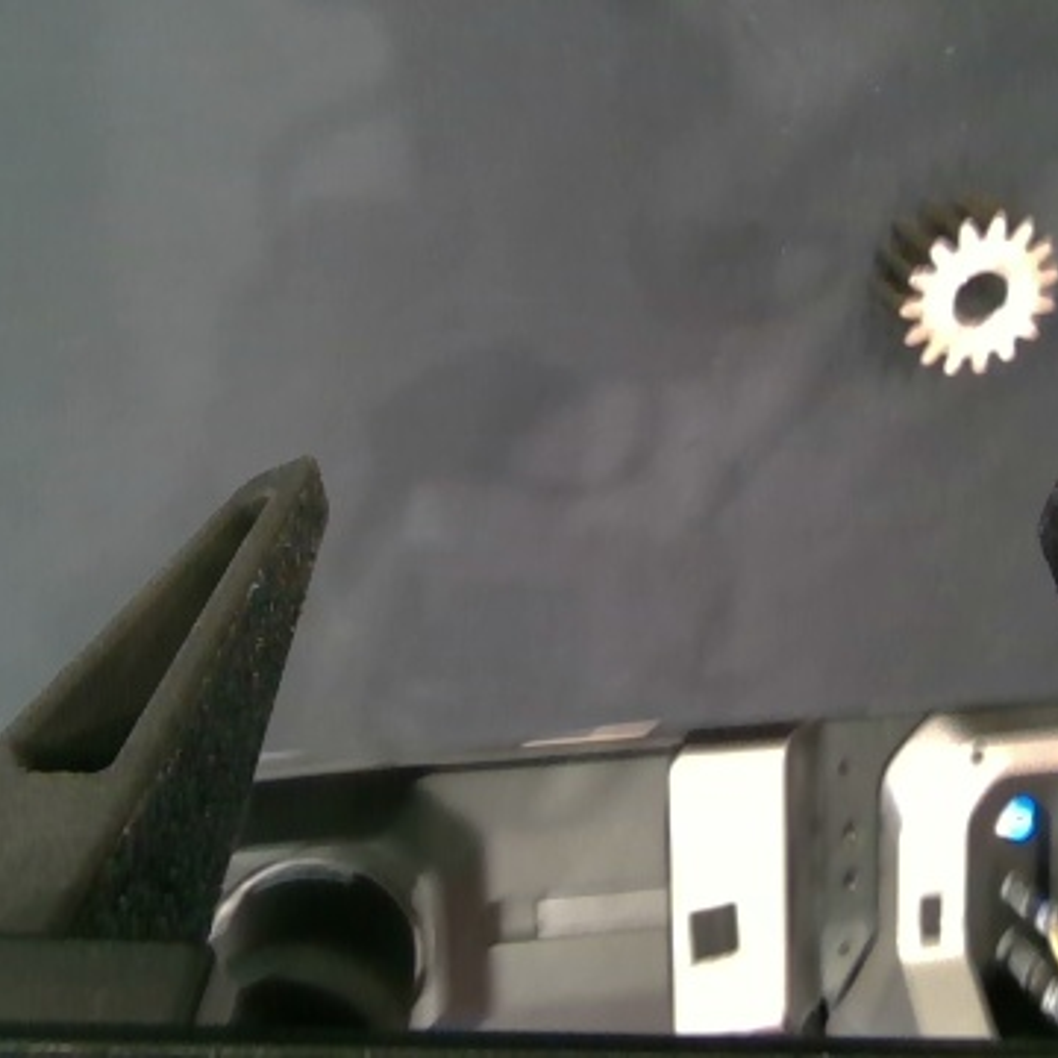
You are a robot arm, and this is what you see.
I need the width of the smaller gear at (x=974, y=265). 4.2 centimeters.
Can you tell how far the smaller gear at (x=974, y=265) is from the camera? 23.9 centimeters.
